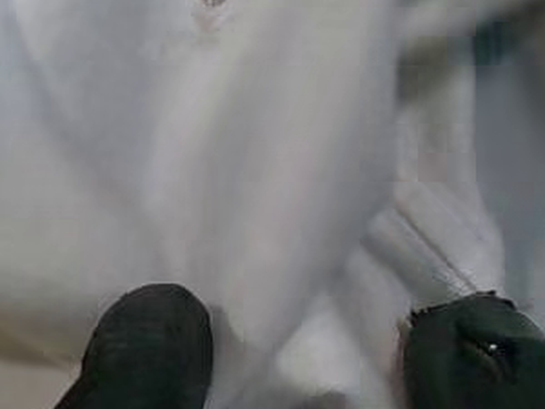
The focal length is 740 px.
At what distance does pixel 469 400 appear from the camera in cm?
7.8

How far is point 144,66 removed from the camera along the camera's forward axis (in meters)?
0.11

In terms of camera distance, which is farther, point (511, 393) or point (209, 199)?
point (209, 199)

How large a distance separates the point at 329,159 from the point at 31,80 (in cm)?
4.3

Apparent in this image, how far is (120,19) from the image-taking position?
0.11m

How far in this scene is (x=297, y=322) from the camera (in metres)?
0.10

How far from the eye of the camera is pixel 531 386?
0.07m

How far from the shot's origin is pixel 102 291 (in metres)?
0.10

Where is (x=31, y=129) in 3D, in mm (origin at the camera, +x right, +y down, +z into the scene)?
(-33, -10, 100)

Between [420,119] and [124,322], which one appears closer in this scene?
[124,322]

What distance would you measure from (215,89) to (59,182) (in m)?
0.03

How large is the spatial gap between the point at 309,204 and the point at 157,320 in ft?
0.09

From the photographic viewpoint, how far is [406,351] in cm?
9.3

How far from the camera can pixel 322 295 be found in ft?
0.33

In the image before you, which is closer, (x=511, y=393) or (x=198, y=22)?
(x=511, y=393)

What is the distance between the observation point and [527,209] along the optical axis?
0.12 m

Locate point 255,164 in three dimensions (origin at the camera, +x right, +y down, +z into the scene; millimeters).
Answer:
(-2, -5, 102)

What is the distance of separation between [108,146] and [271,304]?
0.03 meters

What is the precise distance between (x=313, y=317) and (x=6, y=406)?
0.139 ft

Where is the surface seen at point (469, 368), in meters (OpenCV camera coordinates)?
(0.021, 0.018, 0.080)
